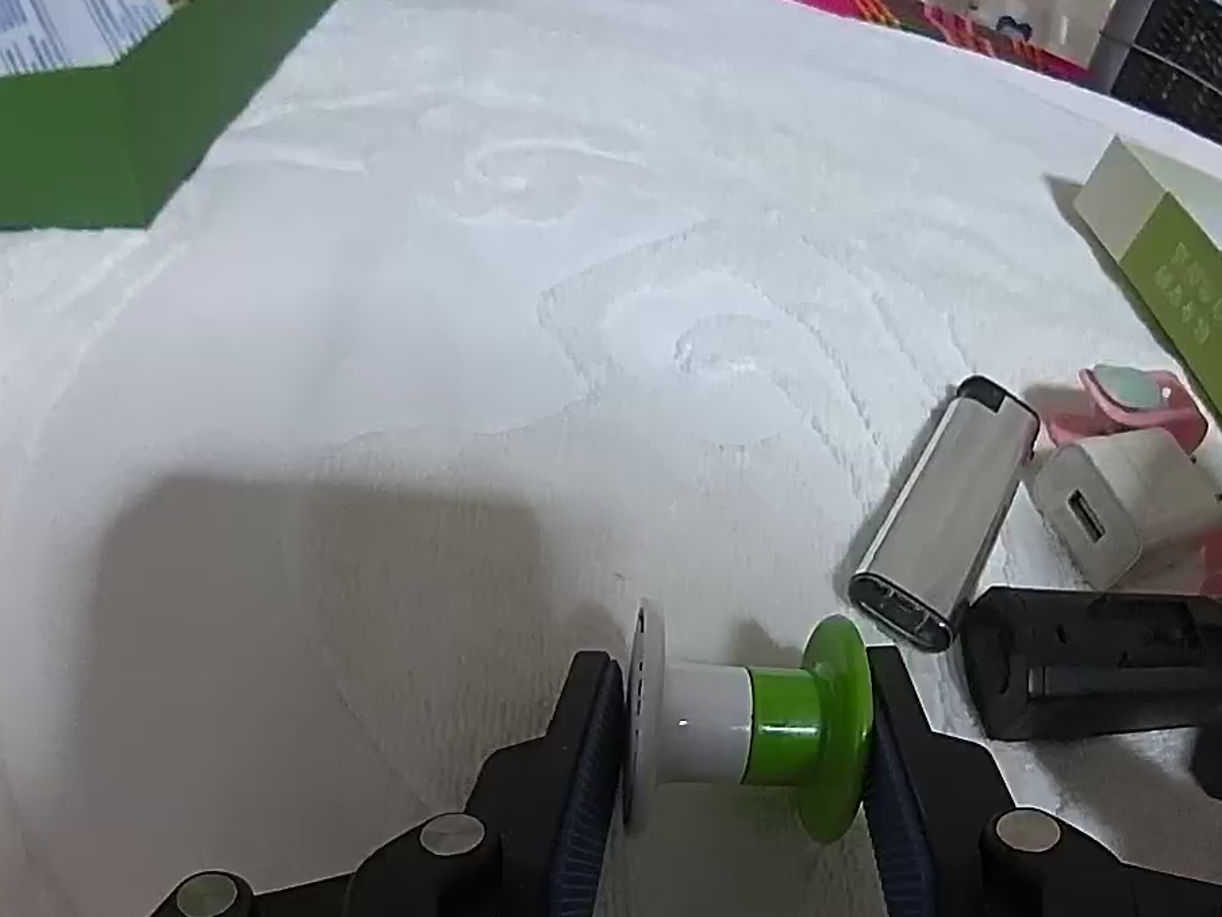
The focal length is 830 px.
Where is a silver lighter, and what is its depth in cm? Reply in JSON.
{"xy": [922, 563], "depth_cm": 15.2}
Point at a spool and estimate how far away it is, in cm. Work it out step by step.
Location: (698, 721)
Endpoints: (629, 715), (871, 729)
Size in the image = sqrt((871 - 629)**2 + (729 - 715)**2) = 242 px
Actual size ~ 3.0 cm
Depth = focal length * actual size / size in the image = 830 * 3.0 / 242 = 10.3 cm
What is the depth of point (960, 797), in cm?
8.3
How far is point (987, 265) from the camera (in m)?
0.253
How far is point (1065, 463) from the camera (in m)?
0.178
